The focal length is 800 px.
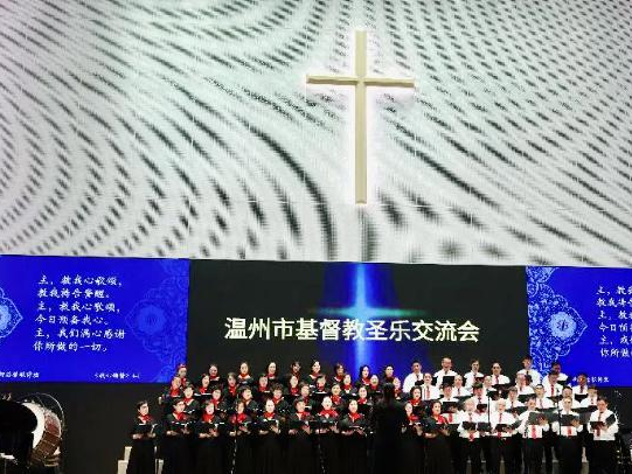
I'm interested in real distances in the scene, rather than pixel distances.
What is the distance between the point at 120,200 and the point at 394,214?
4.06 m

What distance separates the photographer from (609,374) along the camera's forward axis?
12.2 meters

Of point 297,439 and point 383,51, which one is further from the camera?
point 383,51

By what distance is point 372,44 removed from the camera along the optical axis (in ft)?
41.5

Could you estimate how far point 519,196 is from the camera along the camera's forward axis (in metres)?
12.5

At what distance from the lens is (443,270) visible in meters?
12.2

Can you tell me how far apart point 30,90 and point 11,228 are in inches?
81.8

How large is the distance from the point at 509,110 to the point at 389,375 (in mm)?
4767

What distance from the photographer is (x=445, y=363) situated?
1132cm

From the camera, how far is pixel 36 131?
1185cm

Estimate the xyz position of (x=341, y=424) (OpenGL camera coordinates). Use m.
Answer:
(0.32, -2.32, -9.97)

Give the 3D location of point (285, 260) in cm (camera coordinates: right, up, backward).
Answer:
(-45, -36, -1194)

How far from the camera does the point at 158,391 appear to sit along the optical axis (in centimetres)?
1145

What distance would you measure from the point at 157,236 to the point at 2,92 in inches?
123

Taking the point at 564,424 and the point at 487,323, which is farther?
the point at 487,323

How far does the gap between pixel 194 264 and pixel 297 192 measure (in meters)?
1.87

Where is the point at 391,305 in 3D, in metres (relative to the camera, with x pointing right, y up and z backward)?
(1.14, -1.02, -12.03)

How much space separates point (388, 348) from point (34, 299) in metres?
5.15

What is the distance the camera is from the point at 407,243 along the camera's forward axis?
12140 mm

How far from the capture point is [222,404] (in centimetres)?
1025

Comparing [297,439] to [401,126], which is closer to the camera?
[297,439]
